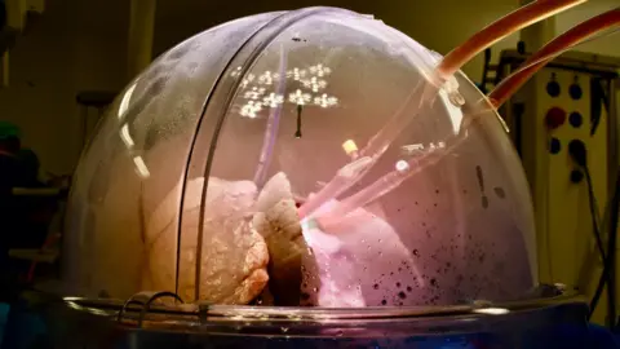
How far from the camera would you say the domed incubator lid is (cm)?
109.5 centimetres.
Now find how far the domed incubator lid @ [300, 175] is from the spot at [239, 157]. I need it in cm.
6.5 centimetres.
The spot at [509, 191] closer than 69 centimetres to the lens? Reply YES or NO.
NO.
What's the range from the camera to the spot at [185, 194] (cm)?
104.2 centimetres.
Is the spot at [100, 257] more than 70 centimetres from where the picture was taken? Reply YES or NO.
YES.
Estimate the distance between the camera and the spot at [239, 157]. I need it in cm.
110.5 centimetres.
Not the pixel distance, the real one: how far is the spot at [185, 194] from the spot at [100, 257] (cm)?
13.5 centimetres.
